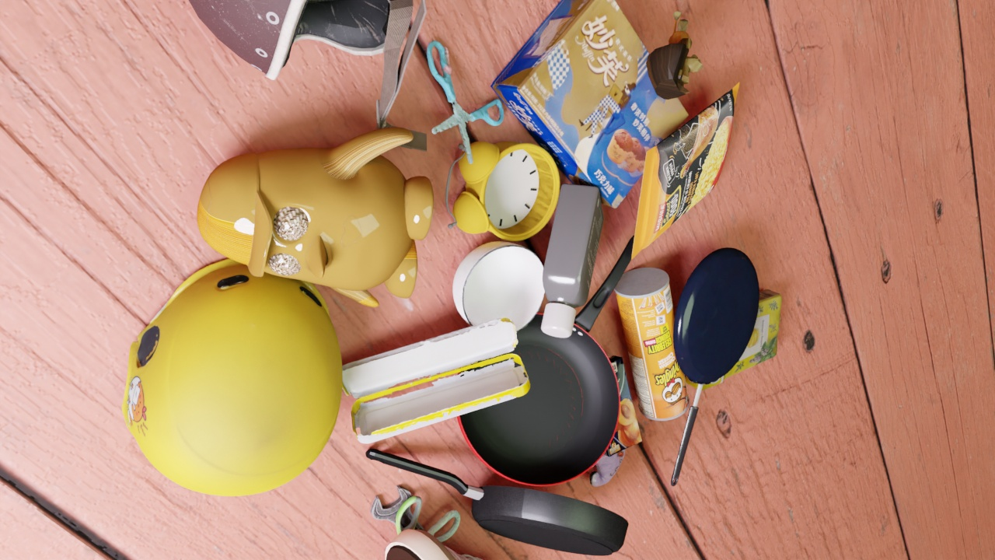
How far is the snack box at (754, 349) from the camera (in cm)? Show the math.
Edges: (766, 289), (708, 388)
Real size across the line of sight ≈ 18.0 cm
Apparent size = sqrt((766 - 708)^2 + (388 - 289)^2) = 115 px
Focal length ≈ 710 px
Distance = focal length * real size / apparent size = 710 * 18.0 / 115 = 111.1 cm
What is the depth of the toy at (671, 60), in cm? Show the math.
Edges: (688, 20), (651, 82)
Real size across the line of sight ≈ 8.2 cm
Apparent size = sqrt((688 - 651)^2 + (82 - 20)^2) = 72 px
Distance = focal length * real size / apparent size = 710 * 8.2 / 72 = 80.9 cm
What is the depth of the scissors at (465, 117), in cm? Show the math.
Edges: (426, 48), (503, 121)
Real size across the line of sight ≈ 11.5 cm
Apparent size = sqrt((503 - 426)^2 + (121 - 48)^2) = 106 px
Distance = focal length * real size / apparent size = 710 * 11.5 / 106 = 77.0 cm
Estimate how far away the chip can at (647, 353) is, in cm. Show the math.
Edges: (639, 267), (664, 421)
Real size across the line of sight ≈ 22.2 cm
Apparent size = sqrt((664 - 639)^2 + (421 - 267)^2) = 156 px
Distance = focal length * real size / apparent size = 710 * 22.2 / 156 = 101.0 cm
